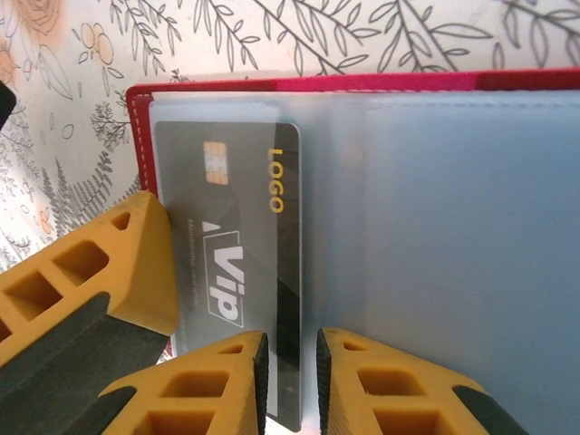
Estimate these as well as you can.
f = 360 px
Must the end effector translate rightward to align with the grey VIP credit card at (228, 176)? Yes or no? No
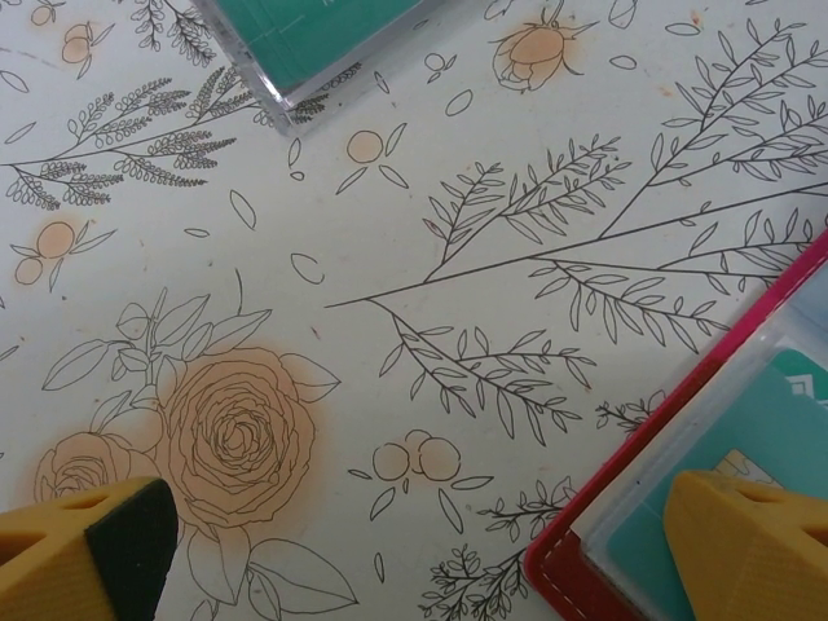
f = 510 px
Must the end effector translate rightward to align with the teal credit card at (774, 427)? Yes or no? Yes
